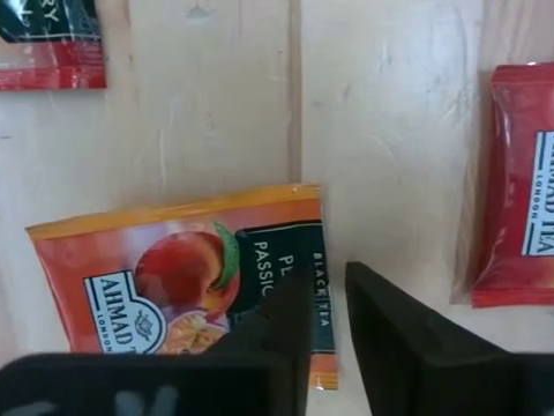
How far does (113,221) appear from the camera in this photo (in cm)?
10.0

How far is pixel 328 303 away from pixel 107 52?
8.5cm

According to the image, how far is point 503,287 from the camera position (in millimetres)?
96

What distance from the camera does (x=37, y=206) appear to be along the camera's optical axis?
0.344 ft

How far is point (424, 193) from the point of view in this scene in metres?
0.094

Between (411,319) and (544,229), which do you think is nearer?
(411,319)

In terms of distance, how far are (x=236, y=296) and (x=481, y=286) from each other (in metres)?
0.066

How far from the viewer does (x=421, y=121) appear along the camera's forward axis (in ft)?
0.294

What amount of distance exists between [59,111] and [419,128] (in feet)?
0.296

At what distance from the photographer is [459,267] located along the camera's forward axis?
0.099 m

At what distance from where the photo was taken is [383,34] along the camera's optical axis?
85mm

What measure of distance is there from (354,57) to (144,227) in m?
0.068

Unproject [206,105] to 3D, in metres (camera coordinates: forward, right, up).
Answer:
(0.093, -0.017, 0.025)

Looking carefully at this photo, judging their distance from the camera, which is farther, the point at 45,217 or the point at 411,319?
the point at 45,217

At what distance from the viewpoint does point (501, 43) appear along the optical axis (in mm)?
83

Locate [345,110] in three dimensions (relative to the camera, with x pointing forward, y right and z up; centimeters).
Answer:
(9.0, 1.7, 2.4)

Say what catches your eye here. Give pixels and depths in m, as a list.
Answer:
- orange sachet (188, 295): 0.106 m
